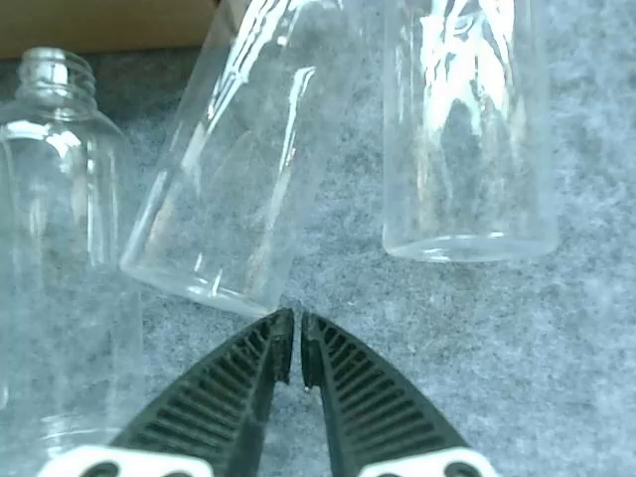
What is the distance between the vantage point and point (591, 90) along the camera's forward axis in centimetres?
13.7

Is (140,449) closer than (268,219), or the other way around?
(140,449)

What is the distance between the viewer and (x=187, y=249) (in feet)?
0.46

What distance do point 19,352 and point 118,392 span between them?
1.39 inches

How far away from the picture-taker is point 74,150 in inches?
5.05

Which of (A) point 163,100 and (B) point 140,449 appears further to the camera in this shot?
(A) point 163,100

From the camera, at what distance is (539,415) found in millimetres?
126

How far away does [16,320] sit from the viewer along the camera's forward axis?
142 mm

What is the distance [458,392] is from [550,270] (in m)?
0.04

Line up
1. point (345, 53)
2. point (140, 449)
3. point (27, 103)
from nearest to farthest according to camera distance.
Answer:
point (140, 449) < point (27, 103) < point (345, 53)

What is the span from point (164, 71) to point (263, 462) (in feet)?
0.42

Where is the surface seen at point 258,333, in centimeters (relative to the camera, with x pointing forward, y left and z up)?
(11.3, 1.8, -2.4)

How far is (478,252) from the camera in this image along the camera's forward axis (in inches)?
5.24

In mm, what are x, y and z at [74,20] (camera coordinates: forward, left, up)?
(130, 74, 64)

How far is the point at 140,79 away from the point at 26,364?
0.10 meters

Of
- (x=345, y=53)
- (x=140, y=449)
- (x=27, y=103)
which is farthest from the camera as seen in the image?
(x=345, y=53)

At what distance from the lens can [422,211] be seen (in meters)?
0.14

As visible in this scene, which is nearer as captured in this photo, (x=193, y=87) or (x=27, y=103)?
(x=27, y=103)

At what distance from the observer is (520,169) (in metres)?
0.14

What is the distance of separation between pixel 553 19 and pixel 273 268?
117mm

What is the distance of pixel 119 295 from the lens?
0.14 meters

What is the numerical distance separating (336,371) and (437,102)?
87 millimetres

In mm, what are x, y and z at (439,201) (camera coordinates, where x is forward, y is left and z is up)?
(135, -33, 11)
